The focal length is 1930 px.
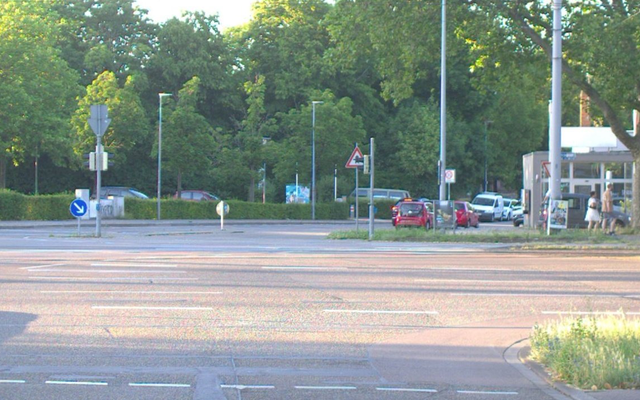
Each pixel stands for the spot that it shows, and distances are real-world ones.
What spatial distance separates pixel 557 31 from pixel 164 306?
50.8 meters

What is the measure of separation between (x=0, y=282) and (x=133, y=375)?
44.0ft

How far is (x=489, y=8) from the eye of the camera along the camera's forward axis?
76097 mm

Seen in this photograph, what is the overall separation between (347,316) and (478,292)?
4.76 metres

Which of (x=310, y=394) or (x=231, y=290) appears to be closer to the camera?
(x=310, y=394)

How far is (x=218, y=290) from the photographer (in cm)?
2852

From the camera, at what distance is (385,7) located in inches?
2622

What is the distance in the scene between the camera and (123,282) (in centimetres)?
2997

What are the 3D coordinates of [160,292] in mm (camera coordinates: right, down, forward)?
(-2288, 1326, 27674)

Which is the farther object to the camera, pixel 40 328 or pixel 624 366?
pixel 40 328

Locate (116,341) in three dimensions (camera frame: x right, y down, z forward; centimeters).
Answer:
(-212, 147, 1998)

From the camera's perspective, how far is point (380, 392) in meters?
15.9

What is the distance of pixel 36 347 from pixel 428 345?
14.0 ft

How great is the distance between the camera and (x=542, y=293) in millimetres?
28780

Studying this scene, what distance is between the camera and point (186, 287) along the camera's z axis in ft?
94.5

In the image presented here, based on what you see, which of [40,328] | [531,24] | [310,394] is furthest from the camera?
[531,24]

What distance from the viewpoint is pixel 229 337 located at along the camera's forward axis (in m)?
21.1

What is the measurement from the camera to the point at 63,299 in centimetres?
2620

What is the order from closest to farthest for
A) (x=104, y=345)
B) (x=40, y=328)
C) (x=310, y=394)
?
(x=310, y=394), (x=104, y=345), (x=40, y=328)

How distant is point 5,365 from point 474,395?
14.0ft

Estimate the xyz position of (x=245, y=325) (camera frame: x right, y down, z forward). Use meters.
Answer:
(-0.89, 1.49, 22.90)

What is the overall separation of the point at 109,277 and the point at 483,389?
49.4 feet

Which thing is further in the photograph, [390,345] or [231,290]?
[231,290]
